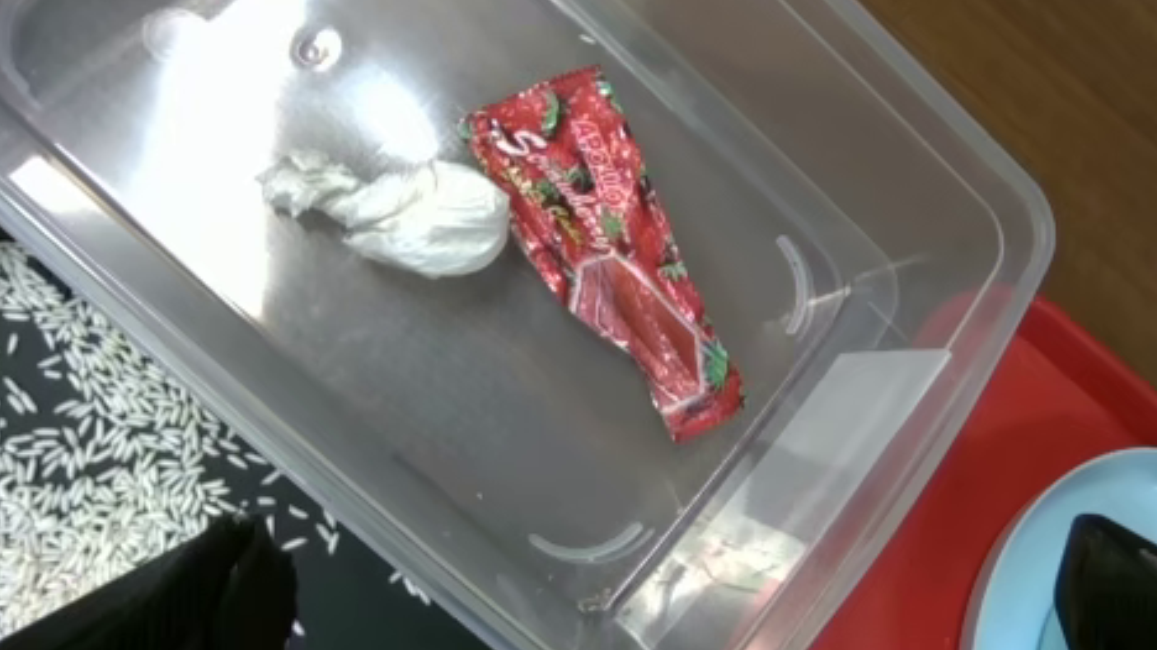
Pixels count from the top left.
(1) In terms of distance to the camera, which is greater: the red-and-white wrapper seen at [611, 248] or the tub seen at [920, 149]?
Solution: red-and-white wrapper
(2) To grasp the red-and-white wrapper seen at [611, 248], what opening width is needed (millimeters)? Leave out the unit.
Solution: 46
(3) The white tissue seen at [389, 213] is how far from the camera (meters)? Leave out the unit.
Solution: 0.247
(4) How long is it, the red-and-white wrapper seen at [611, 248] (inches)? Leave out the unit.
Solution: 5.4
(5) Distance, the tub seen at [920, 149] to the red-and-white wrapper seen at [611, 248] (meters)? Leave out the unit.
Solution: 0.109
